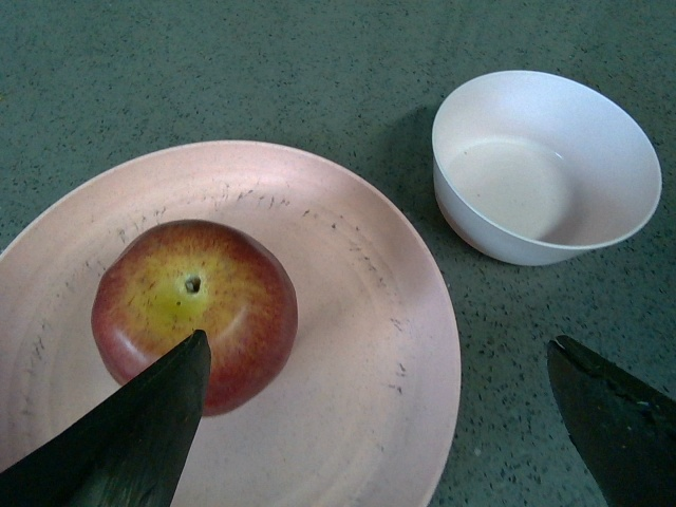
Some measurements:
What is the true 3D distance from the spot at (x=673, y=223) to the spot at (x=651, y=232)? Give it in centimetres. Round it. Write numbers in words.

Two centimetres

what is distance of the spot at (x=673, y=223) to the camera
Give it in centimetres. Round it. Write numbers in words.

Twenty-six centimetres

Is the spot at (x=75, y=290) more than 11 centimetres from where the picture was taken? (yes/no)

Yes

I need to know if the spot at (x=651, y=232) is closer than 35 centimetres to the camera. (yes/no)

Yes

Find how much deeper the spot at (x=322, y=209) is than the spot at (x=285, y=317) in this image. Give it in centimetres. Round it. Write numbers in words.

Eight centimetres

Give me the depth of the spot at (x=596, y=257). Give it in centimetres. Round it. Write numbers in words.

Twenty-four centimetres

